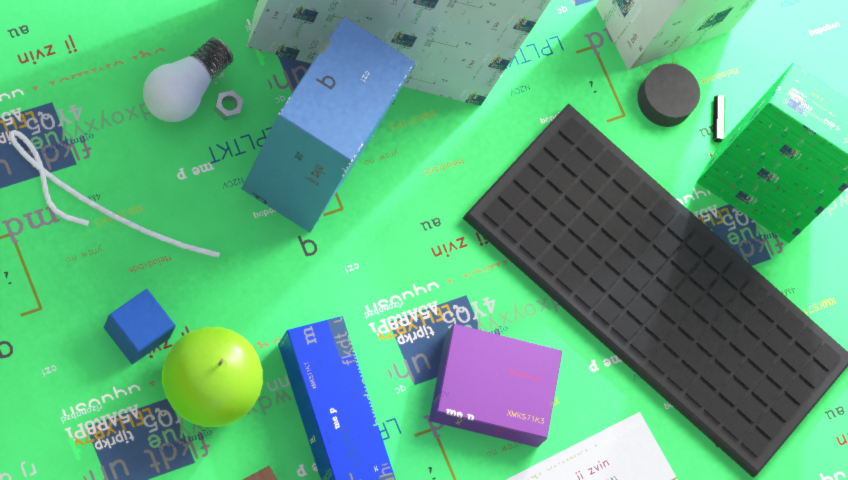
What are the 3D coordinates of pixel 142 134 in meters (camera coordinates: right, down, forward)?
(-0.215, -0.081, 2.337)

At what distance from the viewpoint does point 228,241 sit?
232.5 cm

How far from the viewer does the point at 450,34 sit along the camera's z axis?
229.1 centimetres

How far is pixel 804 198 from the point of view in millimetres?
2353

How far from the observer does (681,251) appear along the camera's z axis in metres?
2.387

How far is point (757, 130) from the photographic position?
2305 mm

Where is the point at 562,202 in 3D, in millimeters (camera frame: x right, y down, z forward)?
(108, -29, 2377)

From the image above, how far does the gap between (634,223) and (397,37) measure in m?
0.244

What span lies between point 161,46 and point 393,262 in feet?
0.806

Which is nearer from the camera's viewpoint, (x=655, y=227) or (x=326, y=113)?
(x=326, y=113)

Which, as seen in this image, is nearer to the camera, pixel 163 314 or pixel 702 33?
pixel 163 314

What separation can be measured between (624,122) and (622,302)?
157 millimetres

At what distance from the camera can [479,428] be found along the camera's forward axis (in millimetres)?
2308

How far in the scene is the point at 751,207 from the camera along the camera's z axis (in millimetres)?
2411

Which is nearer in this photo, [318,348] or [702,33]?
[318,348]

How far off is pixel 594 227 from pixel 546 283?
61mm

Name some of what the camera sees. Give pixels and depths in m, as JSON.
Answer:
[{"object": "cube", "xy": [139, 326], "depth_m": 2.251}]

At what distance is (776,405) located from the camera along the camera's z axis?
236.3 cm
